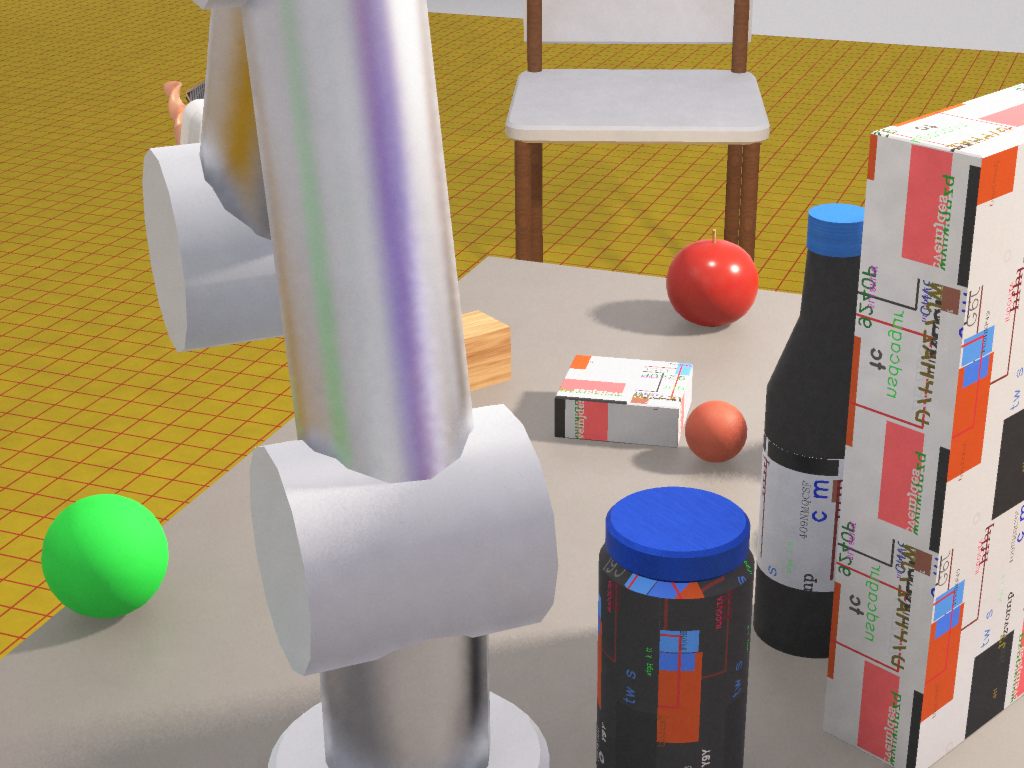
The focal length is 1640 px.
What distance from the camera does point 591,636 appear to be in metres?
0.867

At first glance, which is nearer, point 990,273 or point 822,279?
point 990,273

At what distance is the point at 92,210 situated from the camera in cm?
381.9

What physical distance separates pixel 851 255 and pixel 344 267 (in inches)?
10.69

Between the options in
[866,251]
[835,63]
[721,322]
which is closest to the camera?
[866,251]

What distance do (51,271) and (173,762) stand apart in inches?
110.92

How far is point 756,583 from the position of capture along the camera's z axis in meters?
0.862

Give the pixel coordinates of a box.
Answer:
(624, 401)

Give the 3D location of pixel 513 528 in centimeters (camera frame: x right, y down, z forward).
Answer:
(0.1, 5.7, 64.3)

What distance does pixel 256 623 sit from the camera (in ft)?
2.896

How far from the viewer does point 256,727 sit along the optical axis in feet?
2.613

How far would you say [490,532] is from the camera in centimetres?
64.0

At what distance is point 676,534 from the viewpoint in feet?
2.258

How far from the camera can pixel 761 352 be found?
1218 millimetres

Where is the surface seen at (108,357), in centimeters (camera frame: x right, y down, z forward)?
(-74.2, -4.9, 301.0)

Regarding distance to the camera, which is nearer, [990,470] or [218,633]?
[990,470]

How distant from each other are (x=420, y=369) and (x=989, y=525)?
0.277m

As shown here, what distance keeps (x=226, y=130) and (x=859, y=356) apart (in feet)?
0.941

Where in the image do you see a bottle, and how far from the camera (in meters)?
(808, 443), 0.799 meters
